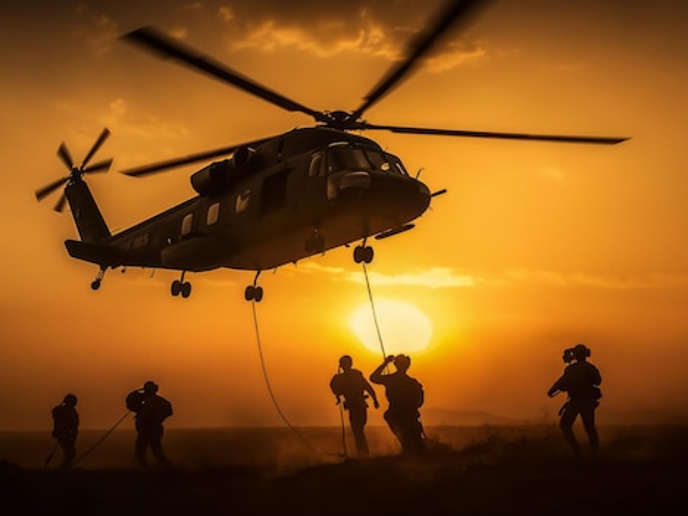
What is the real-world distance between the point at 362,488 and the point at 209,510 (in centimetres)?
233

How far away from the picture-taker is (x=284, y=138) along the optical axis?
1951 cm

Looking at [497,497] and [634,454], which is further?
[634,454]

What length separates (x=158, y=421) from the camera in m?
16.7

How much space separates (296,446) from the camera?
2364cm

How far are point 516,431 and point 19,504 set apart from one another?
18191mm

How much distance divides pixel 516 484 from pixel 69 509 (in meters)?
6.89

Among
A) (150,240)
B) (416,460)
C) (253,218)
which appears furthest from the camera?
(150,240)

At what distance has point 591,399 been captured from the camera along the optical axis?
16162 mm

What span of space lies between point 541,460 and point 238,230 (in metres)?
8.73

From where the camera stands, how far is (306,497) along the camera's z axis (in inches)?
508

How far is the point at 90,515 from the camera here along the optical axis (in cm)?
1277

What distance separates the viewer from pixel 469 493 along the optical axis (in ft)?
41.7

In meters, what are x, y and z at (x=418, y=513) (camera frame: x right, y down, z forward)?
(1.06, 3.65, 12.09)

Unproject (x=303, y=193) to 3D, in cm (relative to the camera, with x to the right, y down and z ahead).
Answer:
(-86, -138, 1804)

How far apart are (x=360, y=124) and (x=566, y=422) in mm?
7647

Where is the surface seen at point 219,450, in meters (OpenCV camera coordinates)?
(-4.64, 7.18, 31.49)

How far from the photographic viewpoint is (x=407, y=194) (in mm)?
17395

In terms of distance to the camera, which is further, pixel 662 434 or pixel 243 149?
pixel 662 434

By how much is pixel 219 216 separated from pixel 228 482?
7.81m

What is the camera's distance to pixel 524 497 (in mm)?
12492

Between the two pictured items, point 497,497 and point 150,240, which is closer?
point 497,497

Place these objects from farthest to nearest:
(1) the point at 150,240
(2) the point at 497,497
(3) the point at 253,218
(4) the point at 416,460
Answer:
(1) the point at 150,240 → (3) the point at 253,218 → (4) the point at 416,460 → (2) the point at 497,497
